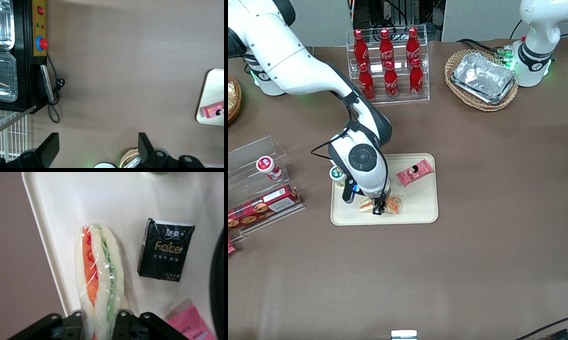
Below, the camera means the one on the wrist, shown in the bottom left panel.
how far between the tray @ (x=52, y=224) and point (x=66, y=200)
It's about 3.7 cm.

Which lies at the greater depth: the black pack @ (x=167, y=254) or the sandwich @ (x=99, y=277)?
The farther one is the black pack.

At what distance from the camera does point (x=171, y=183) appear?
16.9 cm, roughly.

Work out how far point (x=131, y=265) is from the camera's viewpoint.
Maybe 19.1 cm.

